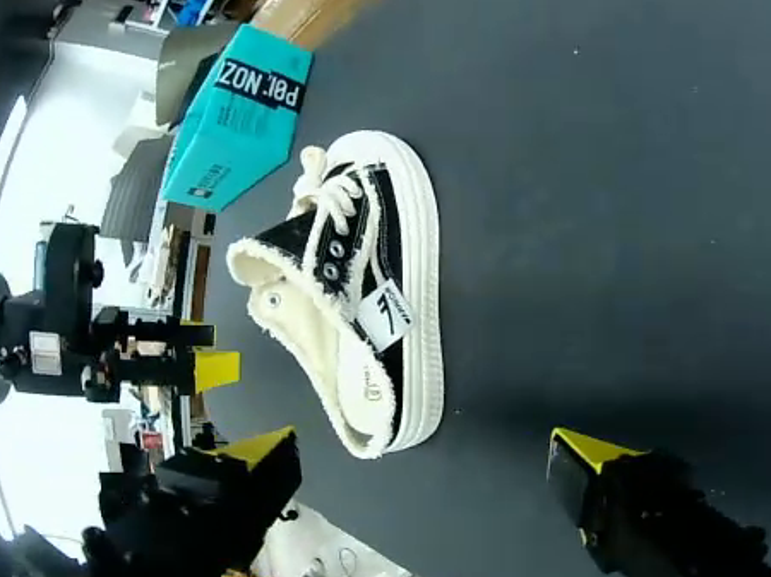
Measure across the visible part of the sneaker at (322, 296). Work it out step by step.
Actual size ≈ 14.1 cm
Edge pixels: (248, 299), (437, 292)
Size in pixels = √((437 − 248)² + (299 − 292)²) = 189 px
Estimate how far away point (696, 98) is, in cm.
14.3
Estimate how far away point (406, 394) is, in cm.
23.6
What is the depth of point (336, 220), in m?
0.23
